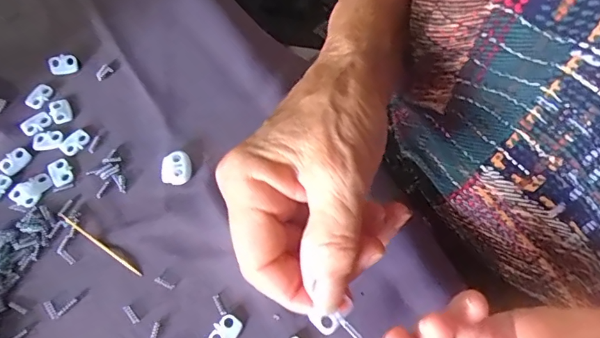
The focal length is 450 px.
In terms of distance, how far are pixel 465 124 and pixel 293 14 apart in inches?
17.92

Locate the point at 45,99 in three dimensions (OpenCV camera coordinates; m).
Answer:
(-0.175, -0.048, 0.310)

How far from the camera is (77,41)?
0.334 meters

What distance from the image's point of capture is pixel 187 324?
24.9 cm

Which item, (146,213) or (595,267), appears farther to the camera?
(146,213)

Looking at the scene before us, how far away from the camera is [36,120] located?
30.2 cm

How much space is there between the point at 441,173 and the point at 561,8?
136 millimetres

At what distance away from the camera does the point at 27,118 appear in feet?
0.990

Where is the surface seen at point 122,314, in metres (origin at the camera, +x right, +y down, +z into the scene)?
(-0.099, 0.081, 0.252)

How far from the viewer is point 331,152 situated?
0.176m

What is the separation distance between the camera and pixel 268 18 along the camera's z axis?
65.2cm

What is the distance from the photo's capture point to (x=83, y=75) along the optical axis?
1.045ft

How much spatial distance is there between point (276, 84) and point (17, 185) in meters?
0.178

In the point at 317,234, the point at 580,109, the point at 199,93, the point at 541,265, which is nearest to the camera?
the point at 317,234

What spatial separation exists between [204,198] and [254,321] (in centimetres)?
7.9

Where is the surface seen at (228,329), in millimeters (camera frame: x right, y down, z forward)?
(-39, 88, 246)

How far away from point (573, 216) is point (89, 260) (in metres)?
0.269

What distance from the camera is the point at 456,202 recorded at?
289mm

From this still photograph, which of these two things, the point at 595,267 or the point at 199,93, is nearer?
the point at 595,267

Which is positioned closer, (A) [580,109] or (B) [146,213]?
(A) [580,109]

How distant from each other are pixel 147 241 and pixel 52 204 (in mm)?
66

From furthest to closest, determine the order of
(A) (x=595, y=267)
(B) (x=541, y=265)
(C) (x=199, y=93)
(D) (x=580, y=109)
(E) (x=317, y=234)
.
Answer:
1. (C) (x=199, y=93)
2. (B) (x=541, y=265)
3. (A) (x=595, y=267)
4. (D) (x=580, y=109)
5. (E) (x=317, y=234)

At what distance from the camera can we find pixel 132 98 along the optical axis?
1.018 ft
